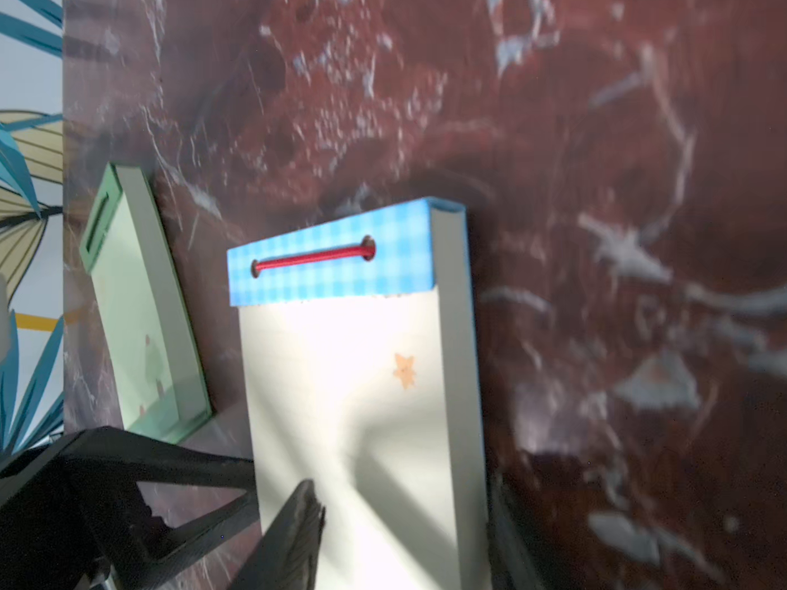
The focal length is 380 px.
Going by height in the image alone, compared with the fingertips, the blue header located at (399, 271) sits higher.
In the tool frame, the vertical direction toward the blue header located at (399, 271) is up.
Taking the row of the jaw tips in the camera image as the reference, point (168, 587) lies below it.
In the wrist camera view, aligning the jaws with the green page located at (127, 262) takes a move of 15.9 centimetres left and 0.1 centimetres up.
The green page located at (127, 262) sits 21.8 centimetres from the camera.
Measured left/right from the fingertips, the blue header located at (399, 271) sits 0.1 centimetres left.
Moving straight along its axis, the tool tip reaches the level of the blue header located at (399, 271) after 1.7 centimetres.
